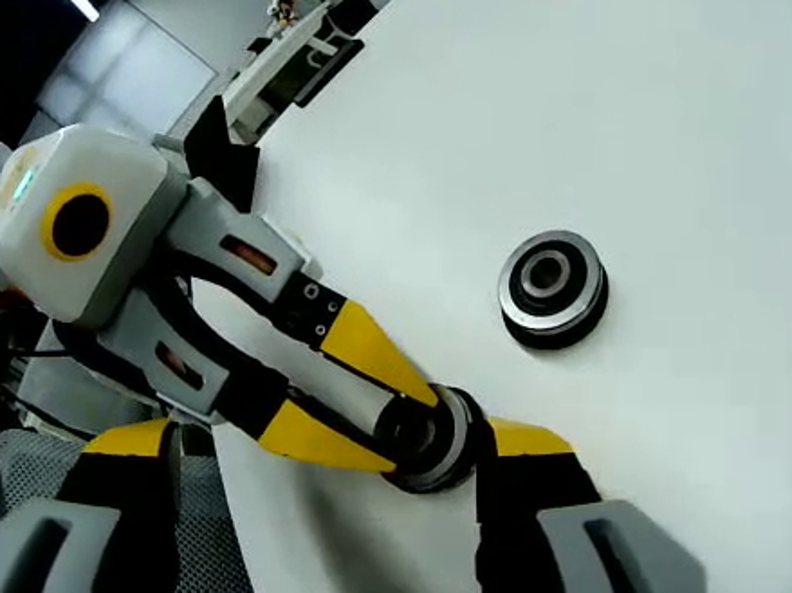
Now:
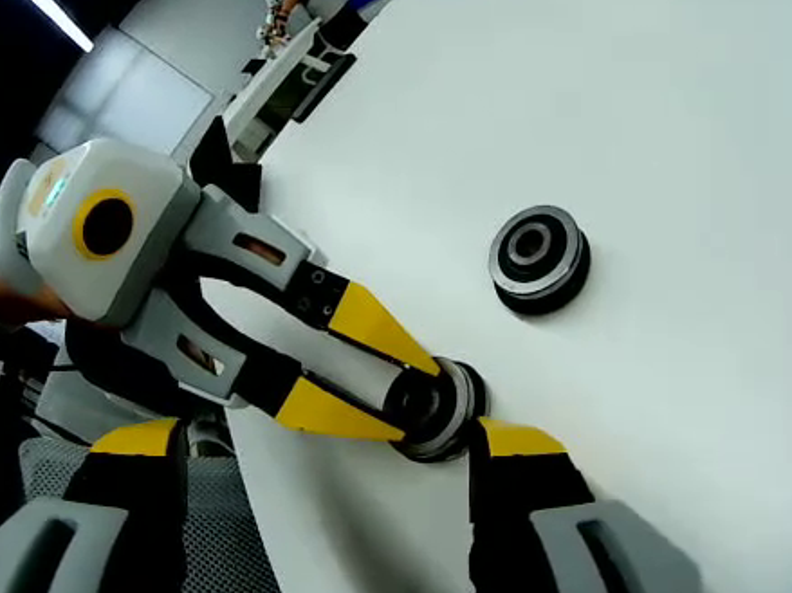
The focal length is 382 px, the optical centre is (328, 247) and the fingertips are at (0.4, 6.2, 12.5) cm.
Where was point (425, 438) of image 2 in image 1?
[418, 470]
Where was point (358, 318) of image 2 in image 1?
[352, 339]
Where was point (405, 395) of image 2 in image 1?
[397, 426]
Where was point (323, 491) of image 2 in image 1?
[305, 510]
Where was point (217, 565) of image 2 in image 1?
[193, 568]
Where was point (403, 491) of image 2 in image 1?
[390, 519]
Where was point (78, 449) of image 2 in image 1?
[58, 441]
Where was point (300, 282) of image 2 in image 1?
[291, 295]
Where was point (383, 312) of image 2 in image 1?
[379, 334]
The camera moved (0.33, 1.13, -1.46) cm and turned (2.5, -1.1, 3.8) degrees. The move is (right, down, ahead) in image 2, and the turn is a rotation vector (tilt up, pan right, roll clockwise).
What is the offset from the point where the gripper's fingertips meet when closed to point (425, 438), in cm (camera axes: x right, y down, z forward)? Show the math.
Match in image 1: (418, 470)
Lens distortion: too large to triangulate
Depth ≈ 12.4 cm
Right of the camera ≈ 3.5 cm
Down from the camera ≈ 7.0 cm
Offset = (right, down, depth) - fingertips = (3.5, 7.0, 12.4) - (0.4, 6.2, 12.5) = (3.1, 0.8, -0.1) cm
Is that point where the fingertips would close? maybe
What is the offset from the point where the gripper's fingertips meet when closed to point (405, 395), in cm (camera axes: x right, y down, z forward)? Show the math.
Match in image 1: (397, 426)
Lens distortion: too large to triangulate
Depth ≈ 14.0 cm
Right of the camera ≈ 3.0 cm
Down from the camera ≈ 5.8 cm
Offset = (right, down, depth) - fingertips = (3.0, 5.8, 14.0) - (0.4, 6.2, 12.5) = (2.6, -0.4, 1.5) cm
Is that point where the fingertips would close? maybe
